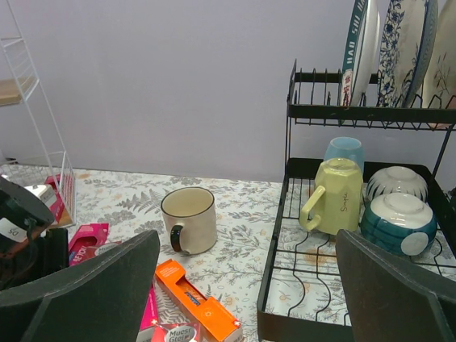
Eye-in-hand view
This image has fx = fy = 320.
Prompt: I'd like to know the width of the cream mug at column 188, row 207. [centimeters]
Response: 8.2 centimeters.

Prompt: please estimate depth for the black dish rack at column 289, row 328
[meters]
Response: 0.364 meters.

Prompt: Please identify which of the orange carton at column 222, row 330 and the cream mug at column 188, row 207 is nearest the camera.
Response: The orange carton.

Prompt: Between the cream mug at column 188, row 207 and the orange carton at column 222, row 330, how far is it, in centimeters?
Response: 23.5 centimeters.

